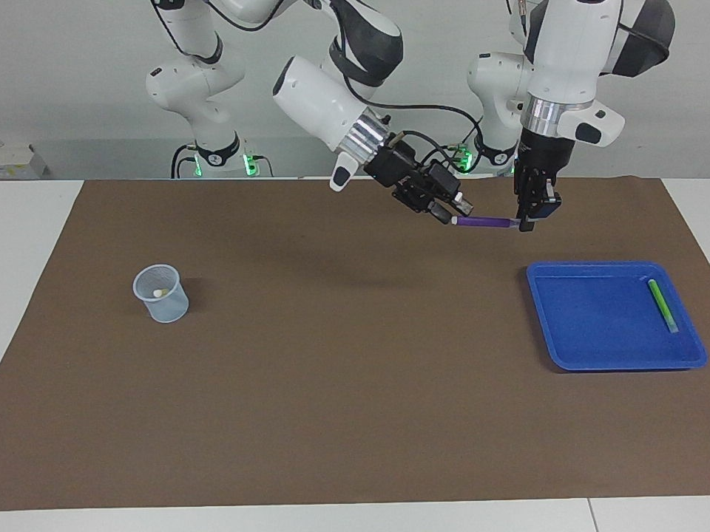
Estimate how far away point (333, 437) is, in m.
0.849
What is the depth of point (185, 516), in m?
0.769
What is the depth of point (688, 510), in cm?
78.8
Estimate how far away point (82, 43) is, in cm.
154.1
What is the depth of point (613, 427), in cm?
86.3
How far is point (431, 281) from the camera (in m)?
1.052
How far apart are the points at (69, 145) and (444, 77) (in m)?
1.534
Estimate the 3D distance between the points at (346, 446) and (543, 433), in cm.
37.2
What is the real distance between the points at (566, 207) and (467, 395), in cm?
60.3
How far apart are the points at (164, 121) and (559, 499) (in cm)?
180.8
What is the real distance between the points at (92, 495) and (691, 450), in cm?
108.1
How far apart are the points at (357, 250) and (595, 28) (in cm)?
68.7
